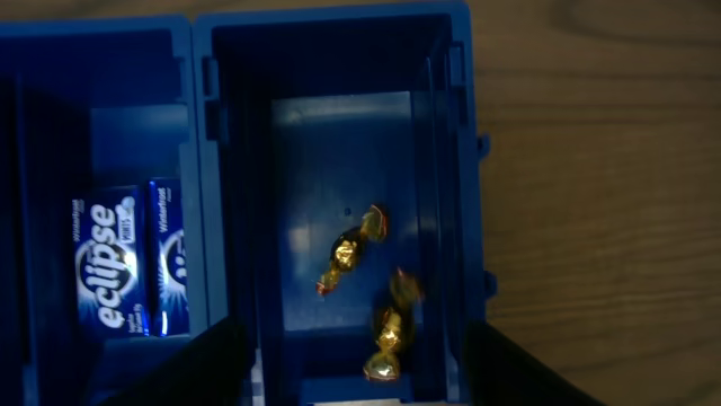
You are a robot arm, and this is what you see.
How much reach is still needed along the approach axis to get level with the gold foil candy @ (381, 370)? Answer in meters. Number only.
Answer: 0.051
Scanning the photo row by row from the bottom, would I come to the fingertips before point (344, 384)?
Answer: no
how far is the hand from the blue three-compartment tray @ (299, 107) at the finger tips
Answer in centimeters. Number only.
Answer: 14.4
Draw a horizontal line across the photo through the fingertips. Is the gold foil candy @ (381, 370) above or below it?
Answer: below
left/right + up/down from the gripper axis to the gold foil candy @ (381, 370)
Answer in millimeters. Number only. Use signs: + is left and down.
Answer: (-10, 86)
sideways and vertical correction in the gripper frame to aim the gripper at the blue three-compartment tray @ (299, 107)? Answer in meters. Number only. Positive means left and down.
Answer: (0.036, -0.024)
